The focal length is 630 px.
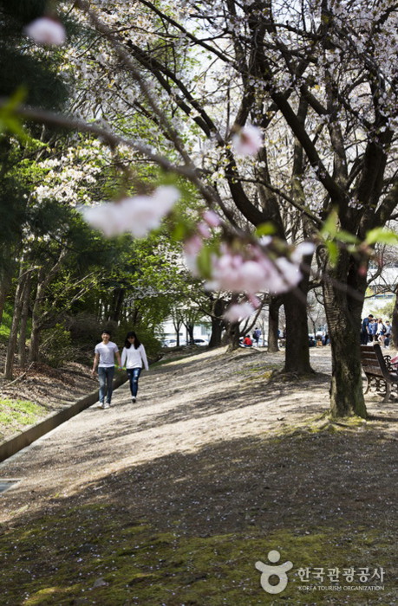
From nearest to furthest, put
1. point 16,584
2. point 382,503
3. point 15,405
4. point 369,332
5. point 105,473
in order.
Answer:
1. point 16,584
2. point 382,503
3. point 105,473
4. point 15,405
5. point 369,332

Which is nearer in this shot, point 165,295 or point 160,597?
point 160,597

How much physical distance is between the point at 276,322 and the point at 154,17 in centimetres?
1228

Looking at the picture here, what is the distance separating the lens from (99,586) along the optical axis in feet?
12.1

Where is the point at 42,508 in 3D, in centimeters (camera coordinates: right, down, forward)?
(-150, 196, 604)

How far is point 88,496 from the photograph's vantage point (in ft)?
20.2

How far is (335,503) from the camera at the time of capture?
4.85m

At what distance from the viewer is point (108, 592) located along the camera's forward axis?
11.5 ft

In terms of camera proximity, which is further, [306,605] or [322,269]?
[322,269]

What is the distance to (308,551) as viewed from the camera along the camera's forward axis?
3.79 m

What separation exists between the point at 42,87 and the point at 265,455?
4.76 metres

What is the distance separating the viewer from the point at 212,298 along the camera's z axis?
89.9 ft

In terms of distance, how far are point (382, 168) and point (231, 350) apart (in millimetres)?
18703

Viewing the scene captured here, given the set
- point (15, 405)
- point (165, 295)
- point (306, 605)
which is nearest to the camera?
point (306, 605)

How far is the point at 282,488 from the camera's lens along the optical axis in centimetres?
536

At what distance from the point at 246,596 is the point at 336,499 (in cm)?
188

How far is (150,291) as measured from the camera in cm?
2595

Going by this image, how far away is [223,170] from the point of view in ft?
29.9

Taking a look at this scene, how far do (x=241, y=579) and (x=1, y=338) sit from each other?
1895 cm

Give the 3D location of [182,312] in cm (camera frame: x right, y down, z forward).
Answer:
(-116, 70, 4453)

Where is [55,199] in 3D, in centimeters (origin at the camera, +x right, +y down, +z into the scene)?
(-246, -178, 1089)

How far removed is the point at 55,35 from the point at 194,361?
89.1 feet

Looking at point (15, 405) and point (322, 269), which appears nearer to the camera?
point (322, 269)
